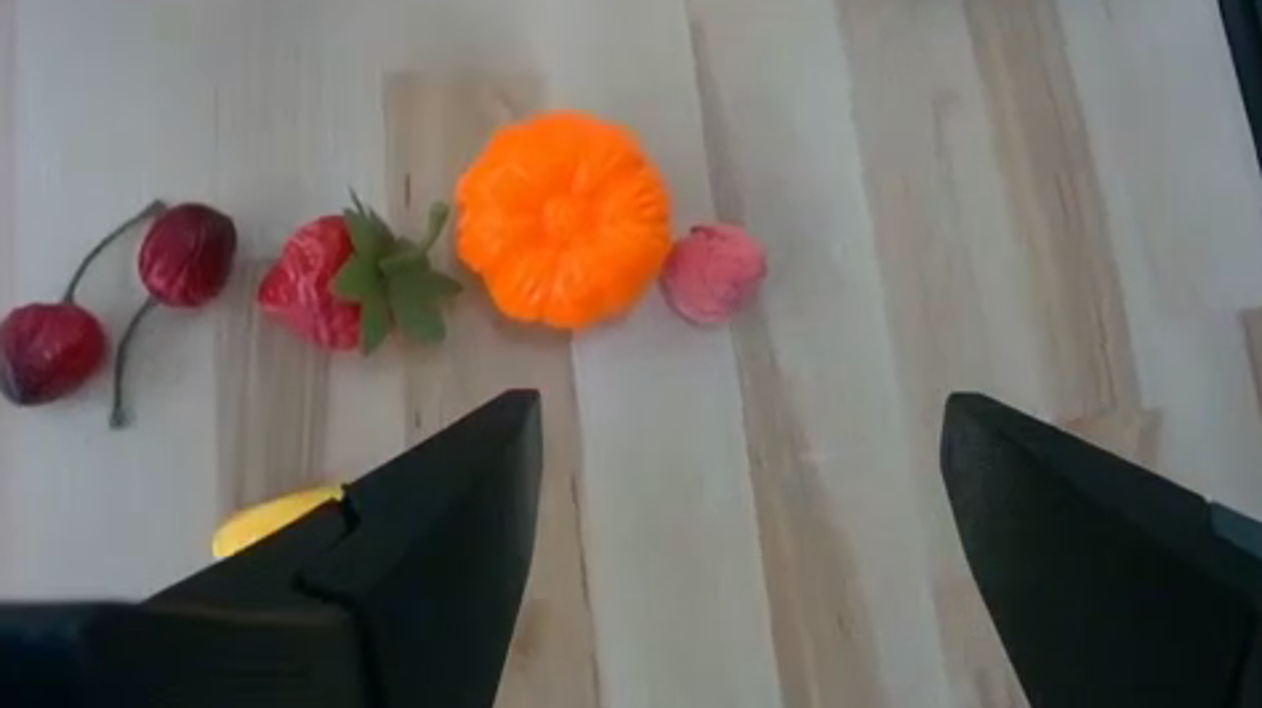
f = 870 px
### Taking x as the pixel column, increasing rightward, which object would argmin over x return: the orange pumpkin or the strawberry at (355,283)?
The strawberry.

### Sliding the orange pumpkin away from the strawberry at (355,283)? Push it right or left, as the camera sees it?
Right.

